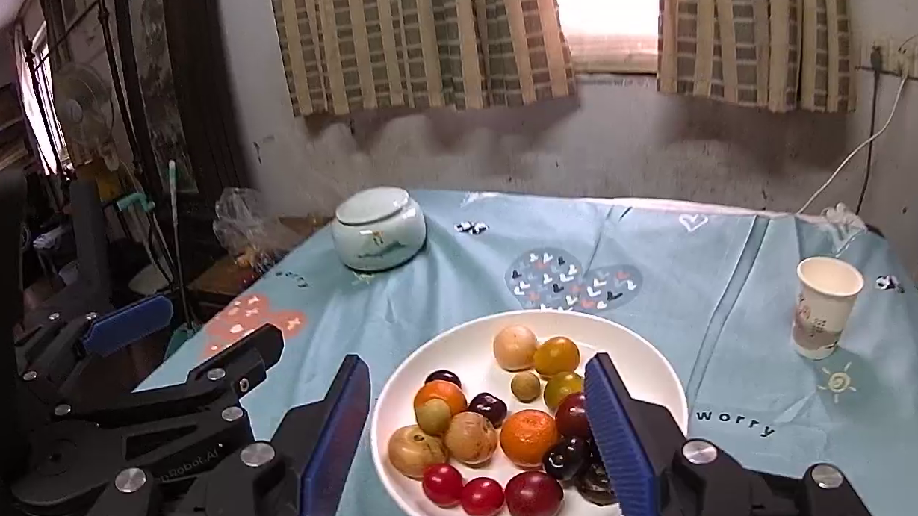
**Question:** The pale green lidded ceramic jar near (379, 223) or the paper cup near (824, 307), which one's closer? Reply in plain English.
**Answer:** Closer: the paper cup

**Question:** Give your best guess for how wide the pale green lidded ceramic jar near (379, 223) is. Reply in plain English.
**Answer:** Maybe 134 mm.

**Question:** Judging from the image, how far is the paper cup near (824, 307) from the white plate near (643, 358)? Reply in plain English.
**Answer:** Close to 183 mm.

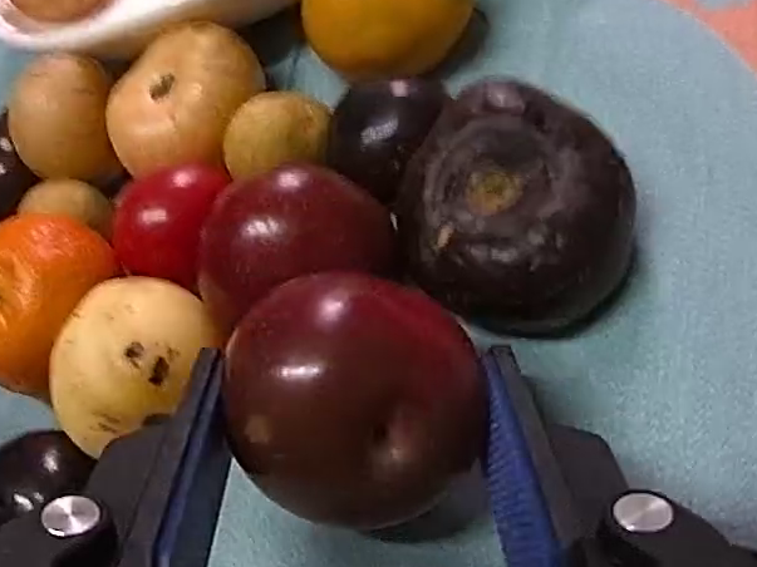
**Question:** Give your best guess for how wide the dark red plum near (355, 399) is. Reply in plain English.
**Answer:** Maybe 38 mm.

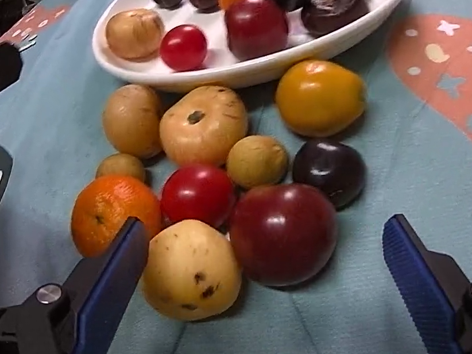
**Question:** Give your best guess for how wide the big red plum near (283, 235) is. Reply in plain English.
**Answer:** Maybe 39 mm.

